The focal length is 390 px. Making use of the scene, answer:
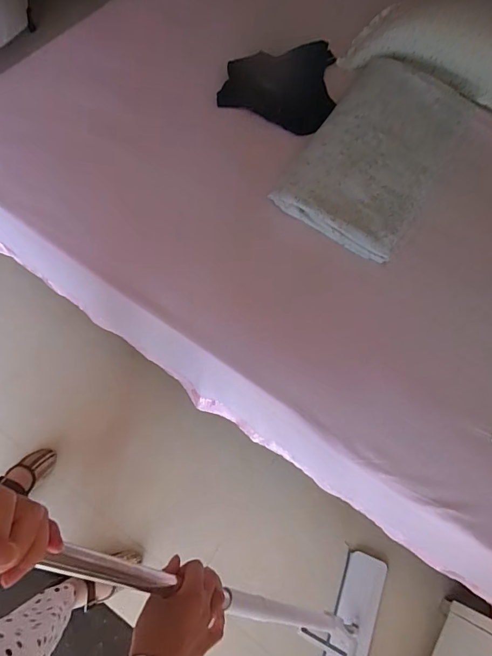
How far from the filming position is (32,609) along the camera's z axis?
776mm

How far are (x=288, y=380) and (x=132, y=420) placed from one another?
2.740 feet

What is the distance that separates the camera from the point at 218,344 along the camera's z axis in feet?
2.795

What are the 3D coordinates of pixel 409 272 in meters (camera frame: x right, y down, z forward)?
(0.374, -0.126, 0.891)

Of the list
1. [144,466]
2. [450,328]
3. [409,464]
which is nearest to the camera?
[409,464]

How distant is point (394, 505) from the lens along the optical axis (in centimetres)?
79.5

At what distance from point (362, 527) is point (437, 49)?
1.362 m

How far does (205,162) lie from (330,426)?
2.605 feet

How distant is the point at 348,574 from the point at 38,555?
3.330 ft

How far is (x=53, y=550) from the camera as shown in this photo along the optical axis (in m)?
0.298

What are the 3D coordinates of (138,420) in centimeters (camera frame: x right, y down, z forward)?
(-39.7, 34.1, 143.8)

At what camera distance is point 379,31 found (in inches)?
43.58

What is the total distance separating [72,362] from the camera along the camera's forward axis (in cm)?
154.4

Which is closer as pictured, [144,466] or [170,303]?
[170,303]

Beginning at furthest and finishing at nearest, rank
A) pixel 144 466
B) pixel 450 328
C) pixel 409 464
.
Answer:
1. pixel 144 466
2. pixel 450 328
3. pixel 409 464

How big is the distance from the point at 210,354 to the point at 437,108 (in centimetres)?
90.2

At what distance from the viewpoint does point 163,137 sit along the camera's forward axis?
43.99 inches

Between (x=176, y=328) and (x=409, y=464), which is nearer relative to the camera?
(x=409, y=464)

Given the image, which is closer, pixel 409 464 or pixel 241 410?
pixel 409 464

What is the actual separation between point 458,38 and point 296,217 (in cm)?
70.5

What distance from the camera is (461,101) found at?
3.502ft

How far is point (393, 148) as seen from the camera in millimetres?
978

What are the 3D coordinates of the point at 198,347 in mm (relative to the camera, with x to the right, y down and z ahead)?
(-103, 43, 842)
